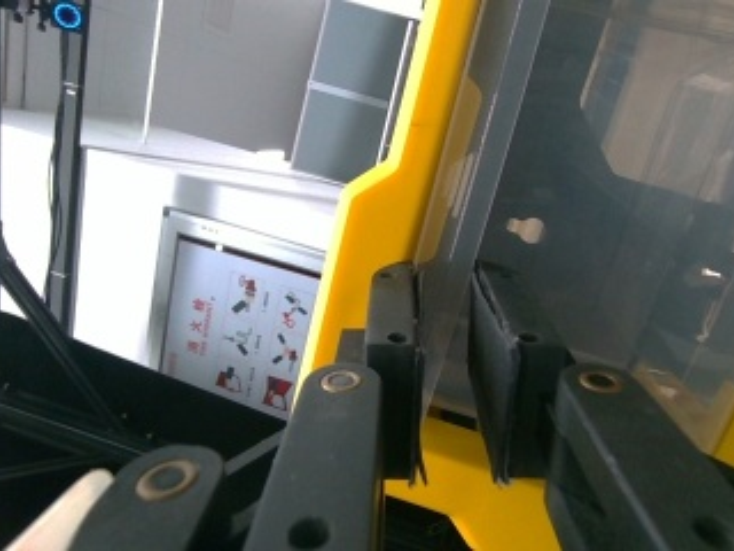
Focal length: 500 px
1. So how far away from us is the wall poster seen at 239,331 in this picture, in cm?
approx. 152.1 centimetres
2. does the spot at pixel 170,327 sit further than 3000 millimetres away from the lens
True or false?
false
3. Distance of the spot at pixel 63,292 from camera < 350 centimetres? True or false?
true
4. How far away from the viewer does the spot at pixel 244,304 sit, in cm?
approx. 149.5 centimetres
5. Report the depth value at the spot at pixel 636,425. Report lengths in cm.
approx. 6.2 centimetres
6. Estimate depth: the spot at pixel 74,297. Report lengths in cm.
approx. 158.6 centimetres
